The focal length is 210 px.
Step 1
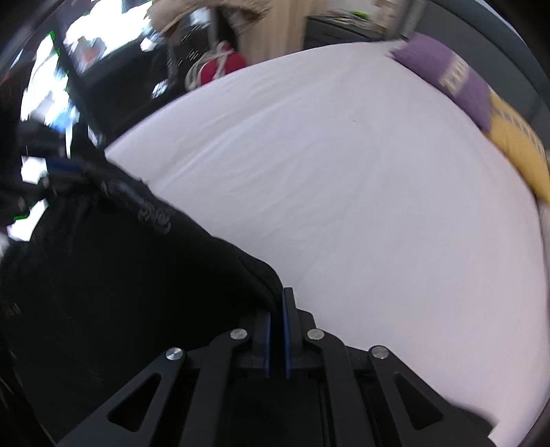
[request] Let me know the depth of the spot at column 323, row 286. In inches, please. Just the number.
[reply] 6.5
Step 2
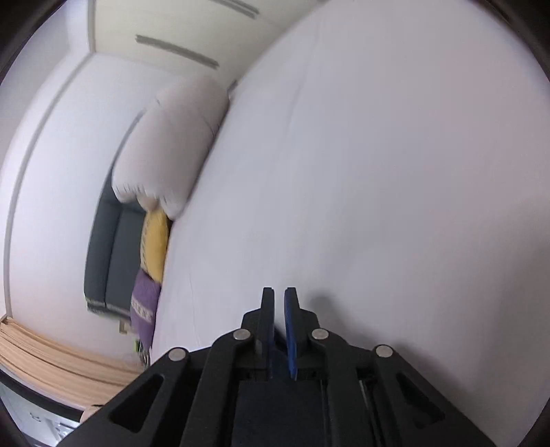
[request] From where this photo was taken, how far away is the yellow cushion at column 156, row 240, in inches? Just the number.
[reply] 41.3
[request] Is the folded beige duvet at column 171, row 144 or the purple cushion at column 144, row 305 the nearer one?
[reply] folded beige duvet
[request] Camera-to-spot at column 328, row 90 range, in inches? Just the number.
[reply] 9.3
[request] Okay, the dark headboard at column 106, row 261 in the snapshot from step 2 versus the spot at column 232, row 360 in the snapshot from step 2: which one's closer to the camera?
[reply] spot at column 232, row 360 in the snapshot from step 2
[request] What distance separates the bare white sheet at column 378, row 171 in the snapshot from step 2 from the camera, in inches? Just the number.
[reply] 5.7
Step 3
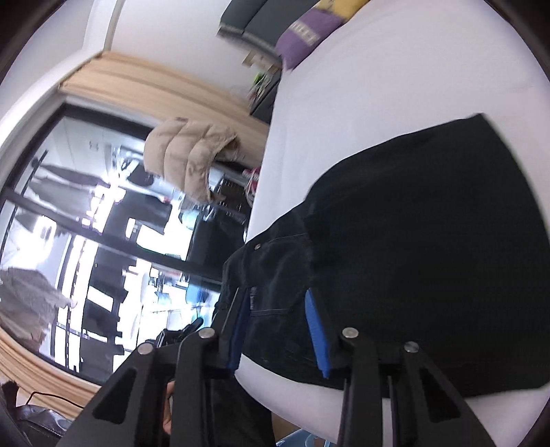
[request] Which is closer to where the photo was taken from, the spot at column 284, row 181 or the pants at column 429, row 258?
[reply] pants at column 429, row 258
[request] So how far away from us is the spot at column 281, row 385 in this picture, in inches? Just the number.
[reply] 9.6
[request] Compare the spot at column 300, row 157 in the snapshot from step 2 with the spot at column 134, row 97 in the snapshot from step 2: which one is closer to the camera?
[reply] spot at column 300, row 157 in the snapshot from step 2
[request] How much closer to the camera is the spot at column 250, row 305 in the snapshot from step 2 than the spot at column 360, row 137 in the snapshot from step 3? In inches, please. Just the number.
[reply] 2.0
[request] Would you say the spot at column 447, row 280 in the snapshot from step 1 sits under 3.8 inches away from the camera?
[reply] No
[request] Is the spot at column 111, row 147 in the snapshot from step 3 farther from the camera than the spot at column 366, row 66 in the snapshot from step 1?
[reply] Yes
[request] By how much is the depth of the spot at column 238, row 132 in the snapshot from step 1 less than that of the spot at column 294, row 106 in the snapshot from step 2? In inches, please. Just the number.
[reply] 3.6
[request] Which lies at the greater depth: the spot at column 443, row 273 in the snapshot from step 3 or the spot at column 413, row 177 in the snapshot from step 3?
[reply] spot at column 413, row 177 in the snapshot from step 3
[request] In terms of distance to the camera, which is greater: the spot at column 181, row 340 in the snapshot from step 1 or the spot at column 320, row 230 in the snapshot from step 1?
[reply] spot at column 320, row 230 in the snapshot from step 1
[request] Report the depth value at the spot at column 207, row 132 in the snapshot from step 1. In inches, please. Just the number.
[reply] 8.4
